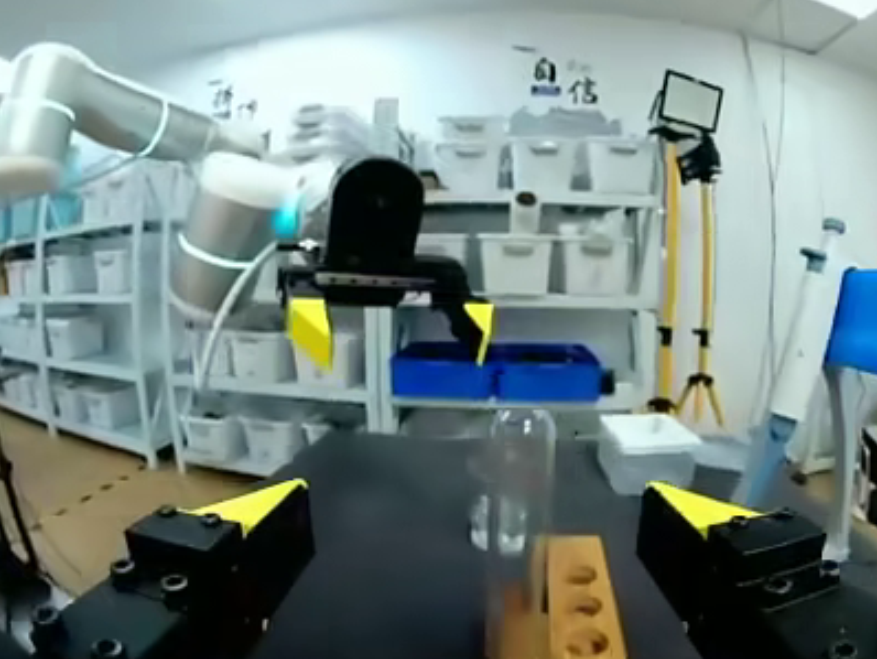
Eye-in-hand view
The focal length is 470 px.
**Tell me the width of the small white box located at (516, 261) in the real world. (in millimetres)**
~253 millimetres.

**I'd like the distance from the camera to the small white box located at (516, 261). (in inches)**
~69.1 inches.

